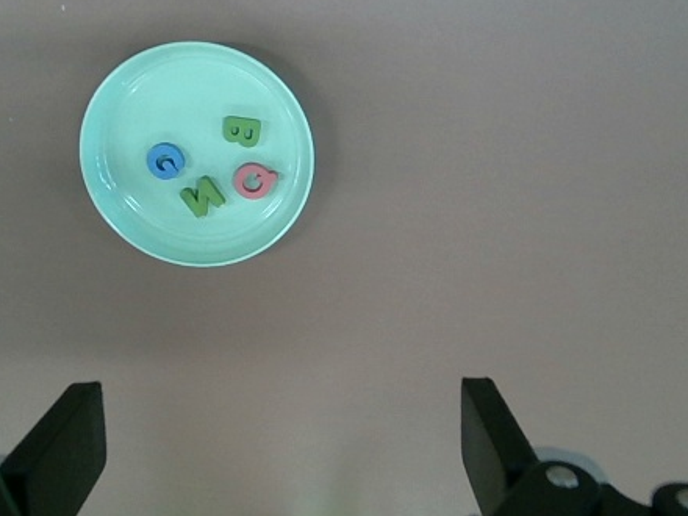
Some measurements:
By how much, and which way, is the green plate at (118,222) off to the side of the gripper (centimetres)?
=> left 16.5
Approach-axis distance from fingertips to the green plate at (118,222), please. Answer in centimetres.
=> 36.7
